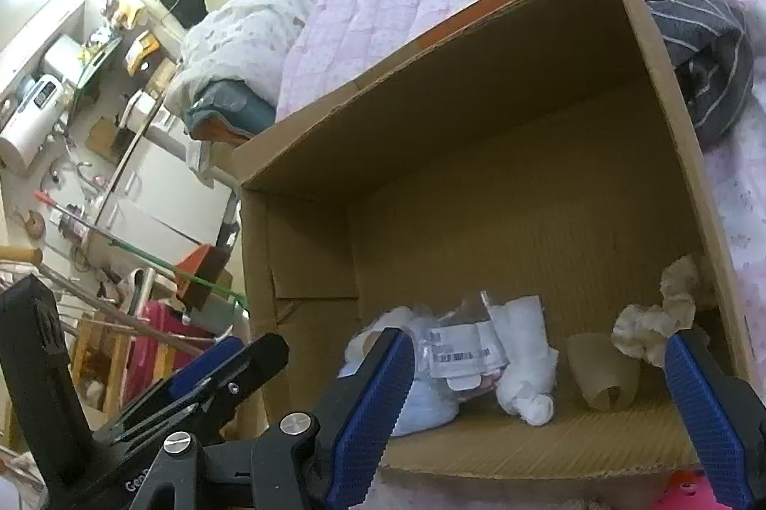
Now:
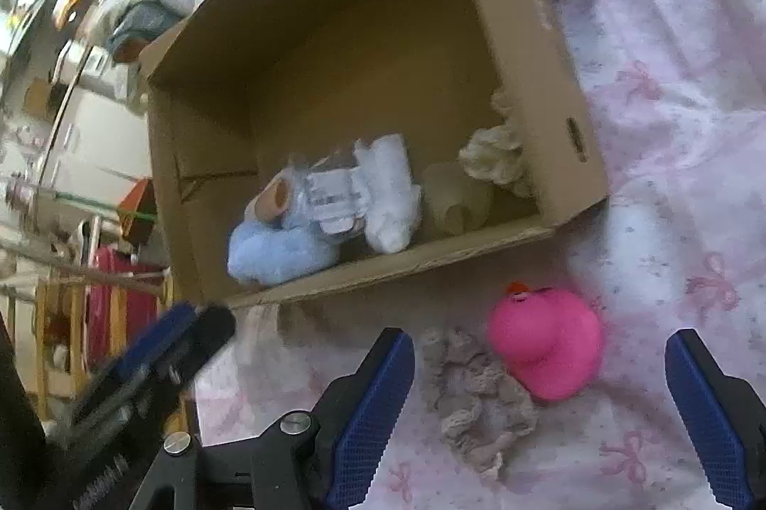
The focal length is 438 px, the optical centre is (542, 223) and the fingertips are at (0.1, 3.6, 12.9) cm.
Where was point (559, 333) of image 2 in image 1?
out of view
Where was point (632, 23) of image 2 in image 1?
out of view
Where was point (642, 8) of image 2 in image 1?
out of view
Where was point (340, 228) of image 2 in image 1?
[466, 386]
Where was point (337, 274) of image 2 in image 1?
[467, 442]
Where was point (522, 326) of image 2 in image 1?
out of view
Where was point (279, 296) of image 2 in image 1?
[403, 462]
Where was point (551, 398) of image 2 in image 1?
out of view
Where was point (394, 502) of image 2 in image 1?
out of view
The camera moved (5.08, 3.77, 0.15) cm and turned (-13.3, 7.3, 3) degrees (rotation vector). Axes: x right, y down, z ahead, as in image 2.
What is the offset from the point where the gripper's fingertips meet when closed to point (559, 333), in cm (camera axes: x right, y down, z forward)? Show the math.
In image 1: out of view, so can't triangulate
Depth by eye ~ 16.6 cm
Right of the camera = (x - centre x) * depth / focal length = (559 - 542) * 16.6 / 438 = 0.6 cm
Down from the camera = (y - centre y) * depth / focal length = (333 - 223) * 16.6 / 438 = 4.2 cm
From the fingertips = (right, down, depth) - fingertips = (0.6, 4.2, 16.6) - (0.1, 3.6, 12.9) = (0.5, 0.6, 3.7) cm
Between the fingers? no
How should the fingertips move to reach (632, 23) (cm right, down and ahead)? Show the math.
In image 1: out of view, so can't triangulate
Depth by eye ~ 22.8 cm
Right of the camera ~ 5.1 cm
Down from the camera ~ -11.4 cm
From the fingertips = (right, down, depth) - fingertips = (5.1, -11.4, 22.8) - (0.1, 3.6, 12.9) = (5.0, -15.0, 9.9) cm
Between the fingers? no
